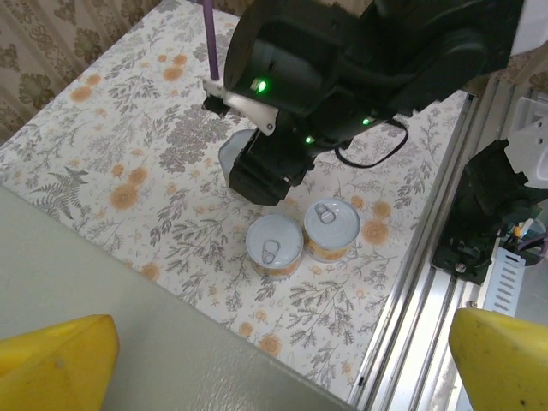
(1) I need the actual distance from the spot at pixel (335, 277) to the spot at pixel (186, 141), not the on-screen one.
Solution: around 13.5 inches
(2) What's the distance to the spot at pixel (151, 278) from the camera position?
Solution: around 18.8 inches
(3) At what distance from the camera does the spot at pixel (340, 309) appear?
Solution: around 17.8 inches
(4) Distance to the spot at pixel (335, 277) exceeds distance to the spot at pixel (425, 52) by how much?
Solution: around 11.1 inches
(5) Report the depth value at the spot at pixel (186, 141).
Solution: around 23.1 inches
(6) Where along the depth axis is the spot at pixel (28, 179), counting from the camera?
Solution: around 22.1 inches
